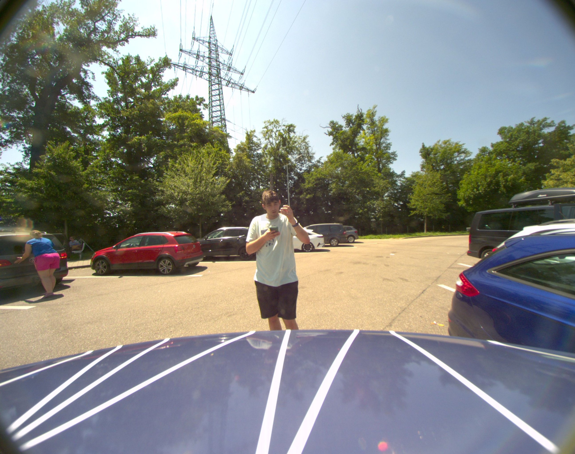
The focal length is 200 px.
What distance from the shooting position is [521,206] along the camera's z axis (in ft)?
19.7

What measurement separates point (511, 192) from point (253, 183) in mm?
31310

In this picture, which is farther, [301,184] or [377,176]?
[377,176]

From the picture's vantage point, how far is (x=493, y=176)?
2414cm

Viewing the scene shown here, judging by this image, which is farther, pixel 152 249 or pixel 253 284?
pixel 152 249

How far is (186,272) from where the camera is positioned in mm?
7770

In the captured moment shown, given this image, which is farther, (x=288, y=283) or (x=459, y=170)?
(x=459, y=170)

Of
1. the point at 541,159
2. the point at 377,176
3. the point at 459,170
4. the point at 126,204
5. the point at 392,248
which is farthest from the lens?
the point at 541,159

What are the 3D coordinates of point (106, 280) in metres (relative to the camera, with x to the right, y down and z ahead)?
(-6.37, 1.78, 7.07)

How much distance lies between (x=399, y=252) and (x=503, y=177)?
2362cm

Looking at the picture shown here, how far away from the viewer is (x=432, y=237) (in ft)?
70.3

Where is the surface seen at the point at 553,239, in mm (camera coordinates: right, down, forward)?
(4189, 162, 3195)

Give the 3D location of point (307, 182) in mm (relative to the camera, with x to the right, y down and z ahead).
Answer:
(2568, -6303, 27212)

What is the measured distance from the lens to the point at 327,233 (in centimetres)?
1468

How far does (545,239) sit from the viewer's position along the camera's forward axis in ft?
10.8

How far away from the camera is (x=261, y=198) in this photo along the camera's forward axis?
2524cm

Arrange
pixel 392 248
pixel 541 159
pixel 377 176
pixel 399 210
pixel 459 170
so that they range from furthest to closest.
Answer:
pixel 541 159
pixel 459 170
pixel 399 210
pixel 377 176
pixel 392 248

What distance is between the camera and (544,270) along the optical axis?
136cm

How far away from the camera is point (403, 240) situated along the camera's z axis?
63.2 feet

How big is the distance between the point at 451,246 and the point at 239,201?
19.6 metres

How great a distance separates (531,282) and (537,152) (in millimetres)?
70626

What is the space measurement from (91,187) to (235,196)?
12344mm

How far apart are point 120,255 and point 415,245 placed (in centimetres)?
1720
